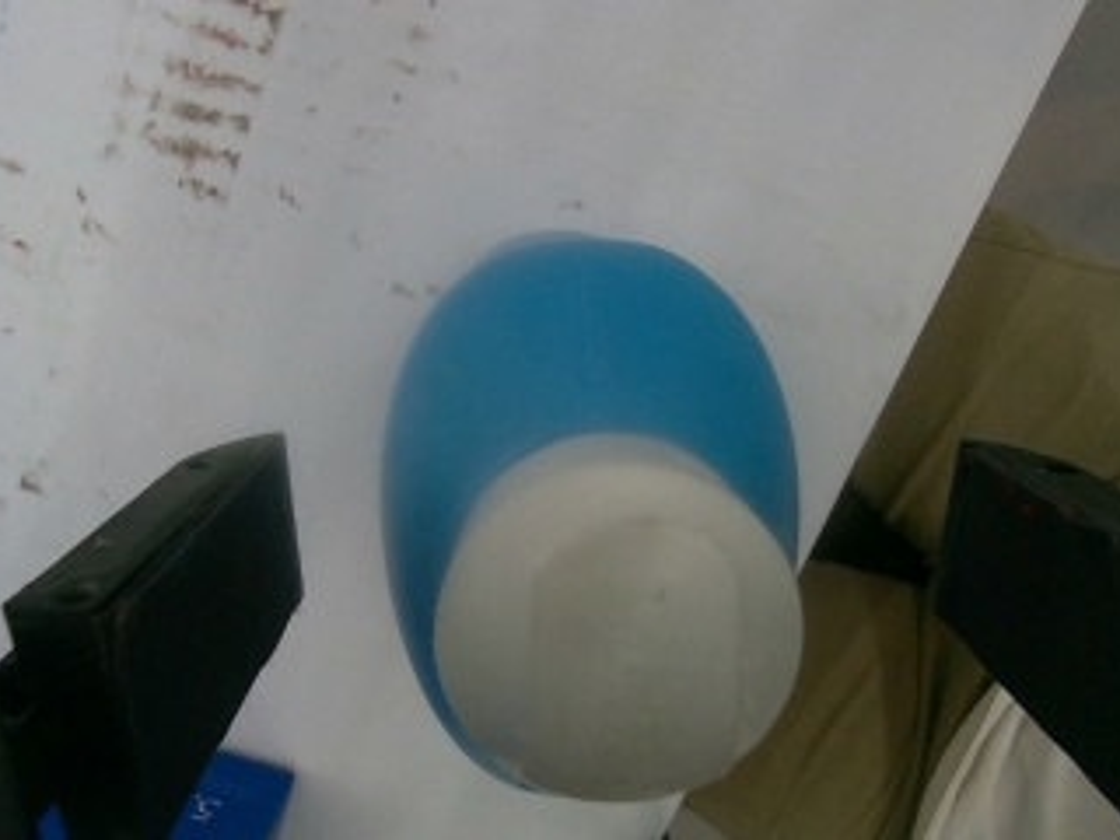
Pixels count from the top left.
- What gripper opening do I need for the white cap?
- 1.2 in or so.
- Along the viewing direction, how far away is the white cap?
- Approximately 2.3 in.
